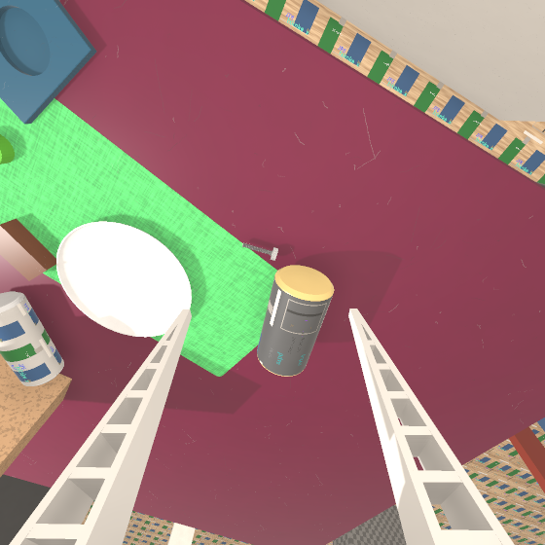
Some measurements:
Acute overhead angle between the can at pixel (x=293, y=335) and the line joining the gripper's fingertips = 77°
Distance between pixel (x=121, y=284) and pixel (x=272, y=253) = 204 mm
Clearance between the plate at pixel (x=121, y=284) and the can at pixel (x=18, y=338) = 60 mm
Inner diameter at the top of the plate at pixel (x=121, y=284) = 165 mm
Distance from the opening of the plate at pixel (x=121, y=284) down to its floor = 10 mm
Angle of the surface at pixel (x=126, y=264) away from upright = 90°
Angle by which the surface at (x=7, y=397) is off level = 90°
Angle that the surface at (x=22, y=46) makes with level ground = 0°
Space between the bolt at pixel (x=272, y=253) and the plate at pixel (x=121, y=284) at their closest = 76 mm
